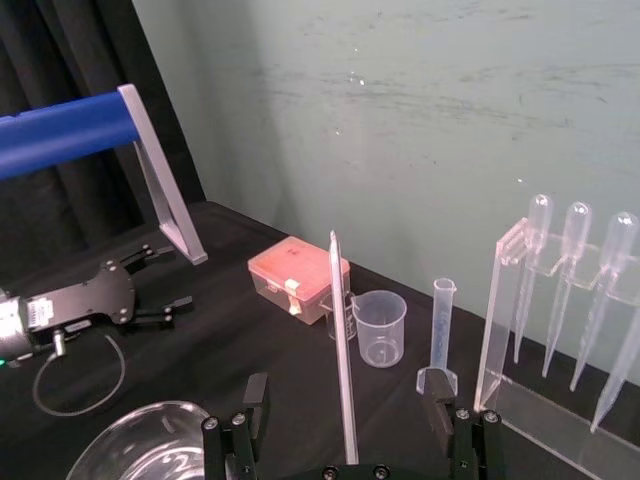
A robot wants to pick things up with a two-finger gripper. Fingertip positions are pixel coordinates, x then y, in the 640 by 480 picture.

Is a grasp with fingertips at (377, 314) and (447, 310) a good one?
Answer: No

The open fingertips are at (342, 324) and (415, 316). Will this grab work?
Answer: Yes

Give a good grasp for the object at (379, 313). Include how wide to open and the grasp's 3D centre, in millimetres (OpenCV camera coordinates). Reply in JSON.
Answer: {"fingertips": [[345, 329], [416, 326]], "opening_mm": 77, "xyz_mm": [61, 89, 426]}

